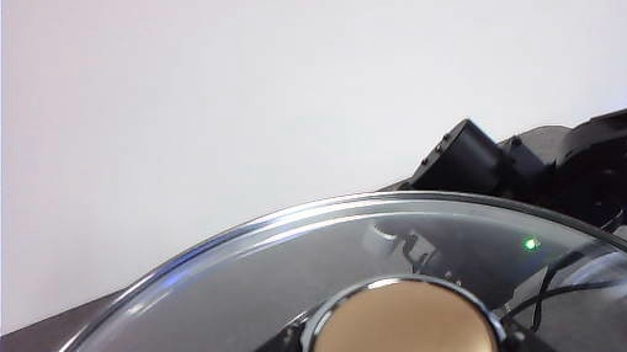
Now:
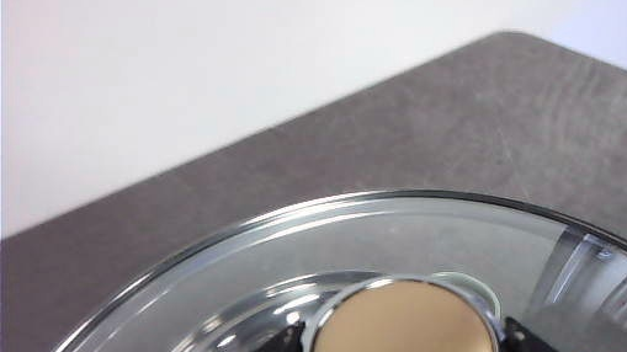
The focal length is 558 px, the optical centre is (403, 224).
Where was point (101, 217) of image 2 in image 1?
hidden
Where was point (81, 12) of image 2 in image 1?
[224, 116]
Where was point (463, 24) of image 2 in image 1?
[511, 121]
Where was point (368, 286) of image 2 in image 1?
moved
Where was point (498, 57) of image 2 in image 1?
[541, 147]
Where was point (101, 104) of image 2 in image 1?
[230, 181]
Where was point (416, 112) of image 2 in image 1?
hidden
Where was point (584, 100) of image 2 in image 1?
hidden
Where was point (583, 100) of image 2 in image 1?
hidden
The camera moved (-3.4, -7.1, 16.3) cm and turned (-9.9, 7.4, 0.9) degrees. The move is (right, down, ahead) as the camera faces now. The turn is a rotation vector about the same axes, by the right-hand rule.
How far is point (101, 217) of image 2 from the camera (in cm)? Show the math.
Same point in image 1: hidden, so can't triangulate
Depth ≈ 68.3 cm
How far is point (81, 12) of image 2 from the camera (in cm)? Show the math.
Same point in image 1: (224, 116)
Lens distortion: small
Corrected for the turn = (224, 116) rotated by (9.9, -7.4, -0.9) degrees = (126, 6)
Disparity in x = 126 − 81 = 45 px
Pixels from centre = 126 − 403 = -277 px
Depth = (focal length × move right − pixels from centre × move ahead) / disparity = (558 × (-3.4) − (-277) × 16.3) / 45 = (-1897.2 − (-4515.1)) / 45 = 2617.9 / 45 = 58.2 cm
